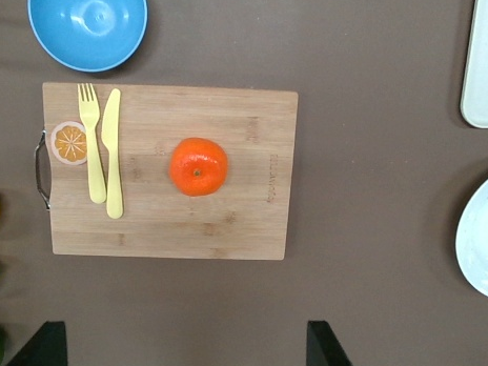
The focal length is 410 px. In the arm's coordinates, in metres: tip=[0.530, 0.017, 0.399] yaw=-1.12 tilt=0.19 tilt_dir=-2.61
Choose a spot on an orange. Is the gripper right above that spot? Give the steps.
Orange: at (200, 163)
Where the gripper would land: (200, 150)
Offset right in the picture ≈ 0.000 m
Offset up in the picture ≈ -0.014 m
Picture right, in the arm's axes = (cos(yaw), sin(yaw)) = (cos(-1.12), sin(-1.12)) = (0.436, -0.900)
Picture up, in the arm's axes = (-sin(yaw), cos(yaw)) = (0.900, 0.436)
Move = offset right × picture right + offset up × picture up = 0.000 × (0.436, -0.900) + (-0.014) × (0.900, 0.436) = (-0.013, -0.006) m
New position = tip + move = (0.530, 0.017) + (-0.013, -0.006) = (0.517, 0.011) m
Distance to move = √((-0.013)² + (-0.006)²) = 0.014 m
Lined up (within 0.02 m)? 0.014 < 0.02, so yes
